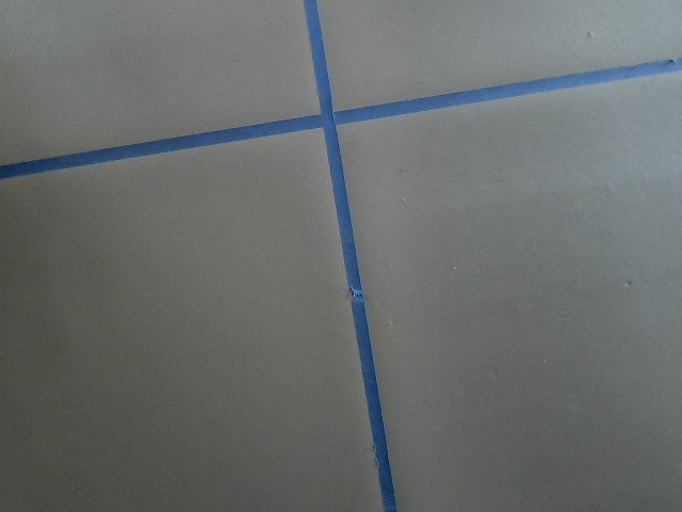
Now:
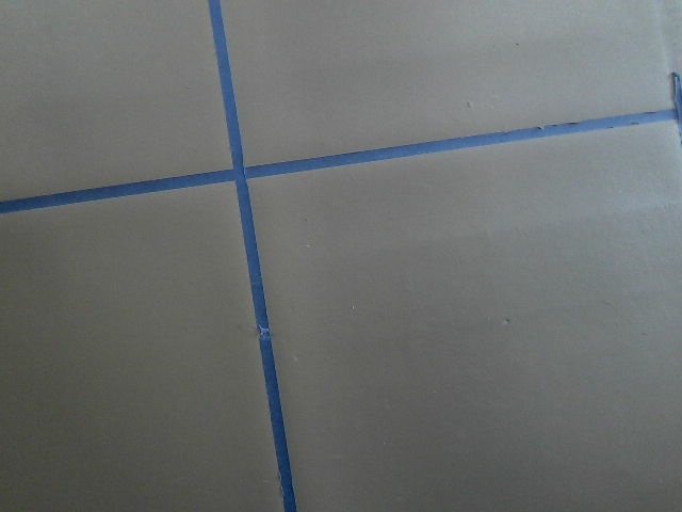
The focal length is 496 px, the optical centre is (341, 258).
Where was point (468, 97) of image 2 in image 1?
[588, 26]
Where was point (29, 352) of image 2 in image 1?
[110, 314]
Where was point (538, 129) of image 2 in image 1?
[670, 62]
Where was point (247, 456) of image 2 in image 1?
[340, 425]
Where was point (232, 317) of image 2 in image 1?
[322, 278]
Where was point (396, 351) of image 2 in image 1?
[502, 316]
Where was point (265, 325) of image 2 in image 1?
[358, 287]
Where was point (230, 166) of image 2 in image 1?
[318, 112]
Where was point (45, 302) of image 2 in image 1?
[125, 261]
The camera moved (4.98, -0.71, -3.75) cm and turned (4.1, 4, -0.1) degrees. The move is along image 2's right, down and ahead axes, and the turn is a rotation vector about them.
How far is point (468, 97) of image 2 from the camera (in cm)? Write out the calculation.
In image 1: (588, 26)
Lens distortion: small
With the camera's turn undone = (588, 26) rotated by (-4.1, -4, 0.1) degrees = (540, 75)
Shift in x = 540 − 468 = 72 px
Pixels from centre = 540 − 341 = 199 px
Depth = (focal length × move right − pixels from centre × move ahead) / shift = (496 × 4.98 − 199 × (-3.75)) / 72 = (2470.08 − (-746.25)) / 72 = 3216.33 / 72 = 44.7 cm
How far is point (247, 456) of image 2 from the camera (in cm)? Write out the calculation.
In image 1: (340, 425)
Lens distortion: small
With the camera's turn undone = (340, 425) rotated by (-4.1, -4, 0.1) degrees = (304, 466)
Shift in x = 304 − 247 = 57 px
Pixels from centre = 304 − 341 = -37 px
Depth = (focal length × move right − pixels from centre × move ahead) / shift = (496 × 4.98 − (-37) × (-3.75)) / 57 = (2470.08 − 138.75) / 57 = 2331.33 / 57 = 40.9 cm
